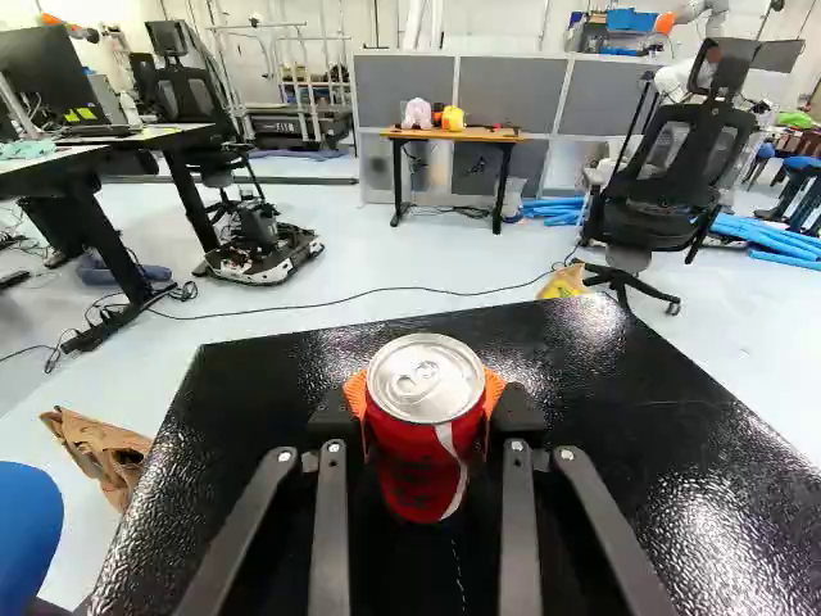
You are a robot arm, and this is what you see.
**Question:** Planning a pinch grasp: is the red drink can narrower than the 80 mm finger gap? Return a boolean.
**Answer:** true

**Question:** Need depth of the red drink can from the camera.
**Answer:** 143 mm

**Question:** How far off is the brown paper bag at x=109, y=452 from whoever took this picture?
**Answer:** 725 mm

